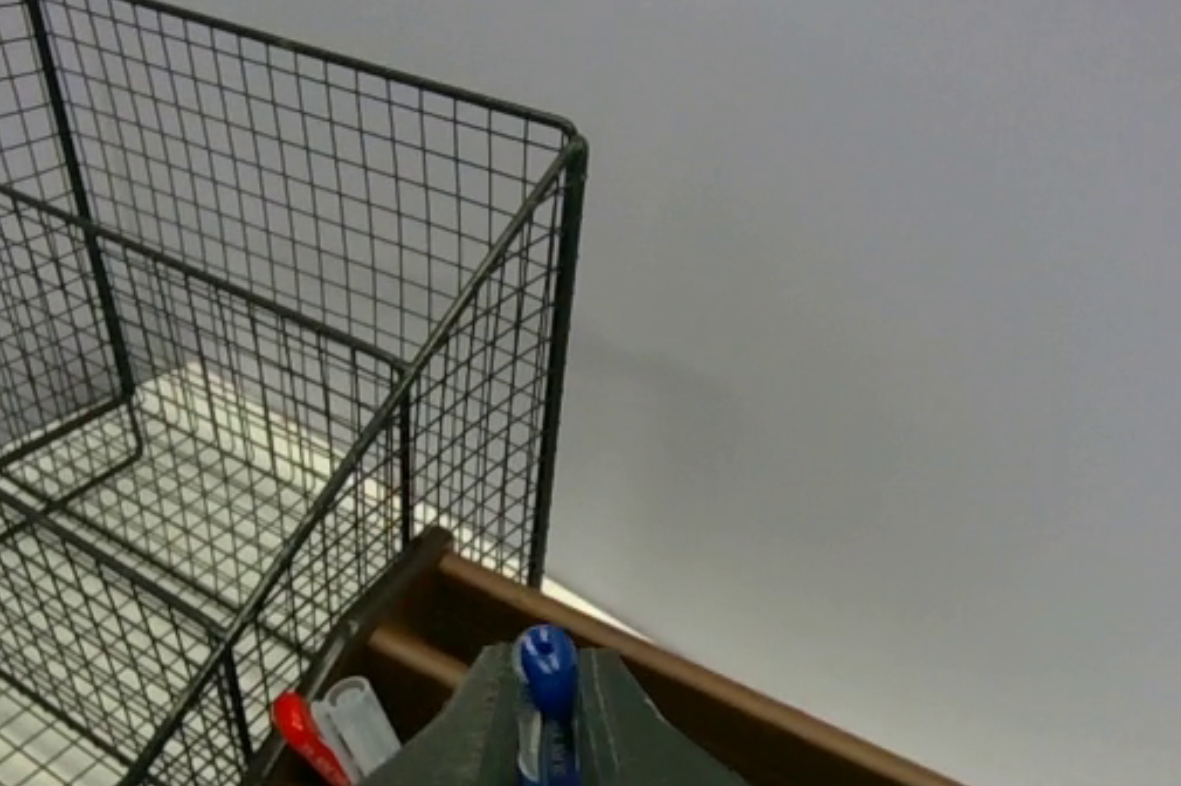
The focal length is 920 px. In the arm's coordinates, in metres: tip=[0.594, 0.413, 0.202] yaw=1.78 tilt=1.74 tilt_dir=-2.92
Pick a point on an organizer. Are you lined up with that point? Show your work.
Organizer: at (733, 712)
Where the gripper would land if lowered straight down: (544, 675)
Gap right in the image ≈ 0.056 m
Gap up in the image ≈ 0.059 m (measured parallel to the ground, though from here the point appears below the landing spot)
Image right, in the arm's axes = (cos(yaw), sin(yaw)) = (cos(1.78), sin(1.78)) = (-0.208, 0.978)
Image up, in the arm's axes = (-sin(yaw), cos(yaw)) = (-0.978, -0.208)
Move = gap right × image right + gap up × image up = 0.056 × (-0.208, 0.978) + 0.059 × (-0.978, -0.208) = (-0.069, 0.042) m
New position = tip + move = (0.594, 0.413) + (-0.069, 0.042) = (0.525, 0.455) m
Length of the move = √((-0.069)² + 0.042²) = 0.081 m
Lined up (within 0.02 m)? 0.081 ≥ 0.02, so no
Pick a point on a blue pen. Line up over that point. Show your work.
Blue pen: at (548, 759)
Where the gripper would land if lowered straight down: (544, 675)
Gap right in the image ≈ 0.001 m
Gap up in the image ≈ -0.015 m
Image right, in the arm's axes = (cos(yaw), sin(yaw)) = (cos(1.78), sin(1.78)) = (-0.208, 0.978)
Image up, in the arm's axes = (-sin(yaw), cos(yaw)) = (-0.978, -0.208)
Move = gap right × image right + gap up × image up = 0.001 × (-0.208, 0.978) + (-0.015) × (-0.978, -0.208) = (0.014, 0.004) m
New position = tip + move = (0.594, 0.413) + (0.014, 0.004) = (0.608, 0.417) m
Length of the move = √(0.014² + 0.004²) = 0.015 m
Lined up before the move (within 0.02 m)? 0.015 < 0.02, so yes
